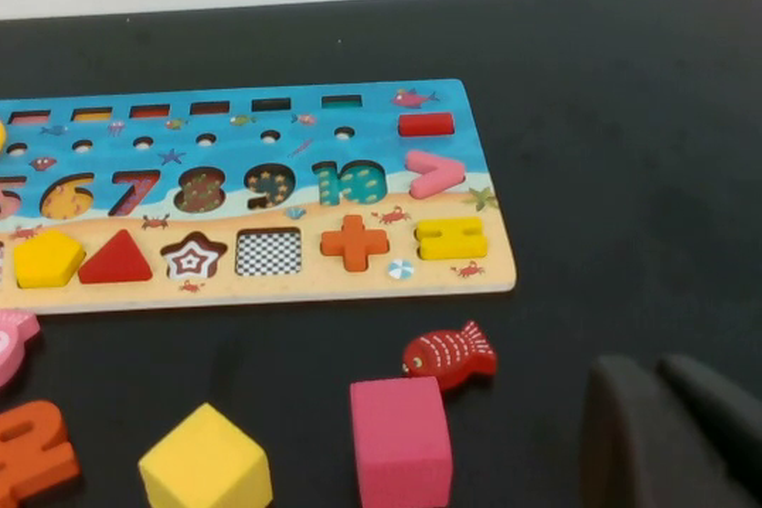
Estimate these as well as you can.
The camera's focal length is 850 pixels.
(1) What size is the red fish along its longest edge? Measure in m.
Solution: ~0.041 m
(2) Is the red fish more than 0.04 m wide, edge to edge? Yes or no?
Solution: no
